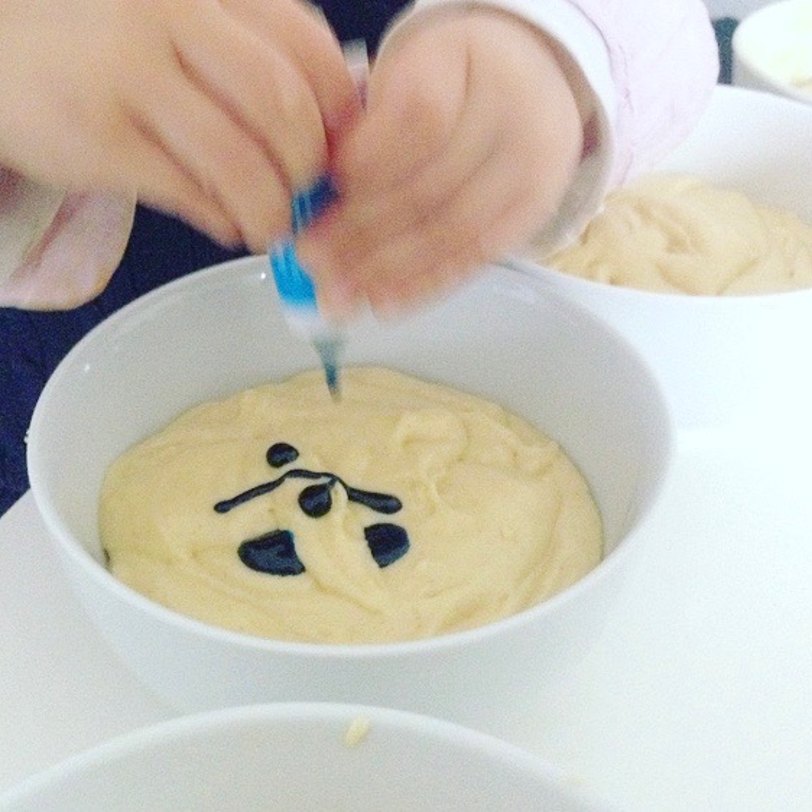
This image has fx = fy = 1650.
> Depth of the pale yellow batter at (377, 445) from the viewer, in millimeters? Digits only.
447
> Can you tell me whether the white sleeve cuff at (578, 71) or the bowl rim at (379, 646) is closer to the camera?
bowl rim
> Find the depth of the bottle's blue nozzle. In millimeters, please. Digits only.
383
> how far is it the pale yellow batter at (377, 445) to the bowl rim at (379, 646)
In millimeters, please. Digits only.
107
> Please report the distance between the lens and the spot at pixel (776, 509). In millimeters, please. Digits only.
443
